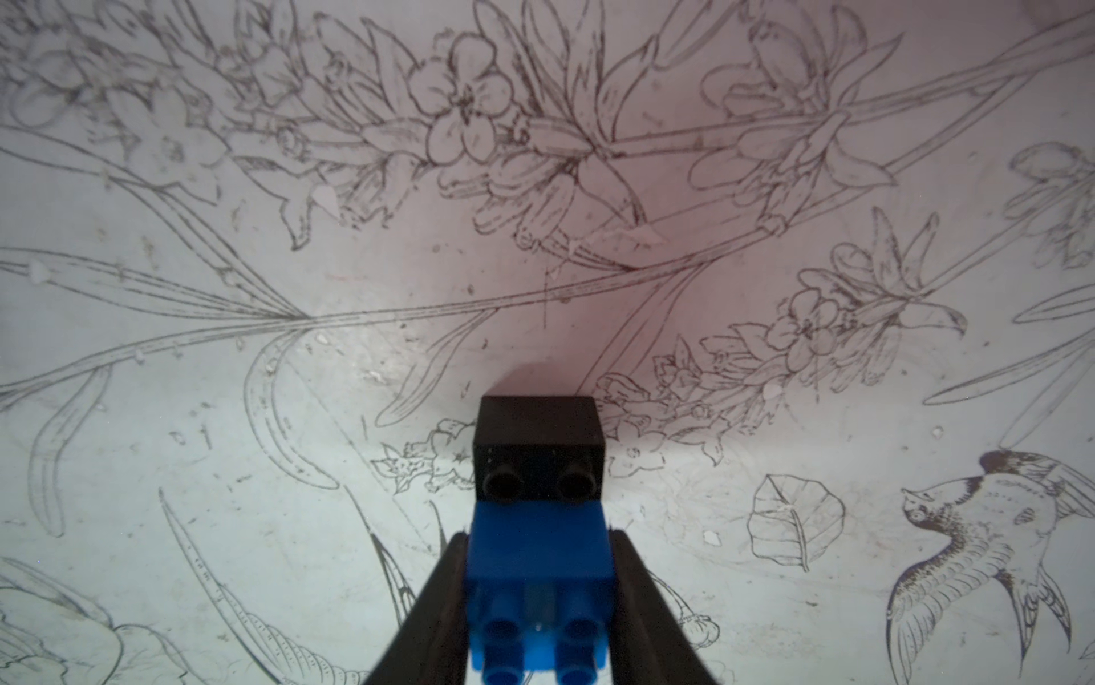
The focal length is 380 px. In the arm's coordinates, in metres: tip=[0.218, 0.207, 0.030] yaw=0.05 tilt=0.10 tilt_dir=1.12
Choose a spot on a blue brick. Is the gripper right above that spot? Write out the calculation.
Blue brick: pixel (537, 570)
Going straight down, the gripper lands at: (541, 554)
Gap right in the image: about -0.001 m
Gap up in the image: about 0.011 m (measured parallel to the ground, though from here the point appears below the landing spot)
Image right, in the arm's axes = (cos(yaw), sin(yaw)) = (cos(0.05), sin(0.05)) = (0.999, 0.050)
Image up, in the arm's axes = (-sin(yaw), cos(yaw)) = (-0.050, 0.999)
Move = gap right * image right + gap up * image up = -0.001 * (0.999, 0.050) + 0.011 * (-0.050, 0.999) = (-0.002, 0.011) m
Goal = tip + move = (0.218, 0.207) + (-0.002, 0.011) = (0.216, 0.218) m
Length of the move = sqrt((-0.002)^2 + 0.011^2) = 0.011 m
Lined up (within 0.02 m)? 0.011 < 0.02, so yes
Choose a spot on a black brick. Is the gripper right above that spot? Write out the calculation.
Black brick: pixel (539, 442)
Going straight down, the gripper lands at: (541, 554)
Gap right in the image: about -0.001 m
Gap up in the image: about 0.026 m
Image right, in the arm's axes = (cos(yaw), sin(yaw)) = (cos(0.05), sin(0.05)) = (0.999, 0.050)
Image up, in the arm's axes = (-sin(yaw), cos(yaw)) = (-0.050, 0.999)
Move = gap right * image right + gap up * image up = -0.001 * (0.999, 0.050) + 0.026 * (-0.050, 0.999) = (-0.002, 0.026) m
Goal = tip + move = (0.218, 0.207) + (-0.002, 0.026) = (0.216, 0.233) m
Length of the move = sqrt((-0.002)^2 + 0.026^2) = 0.026 m
Lined up (within 0.02 m)? 0.026 >= 0.02, so no
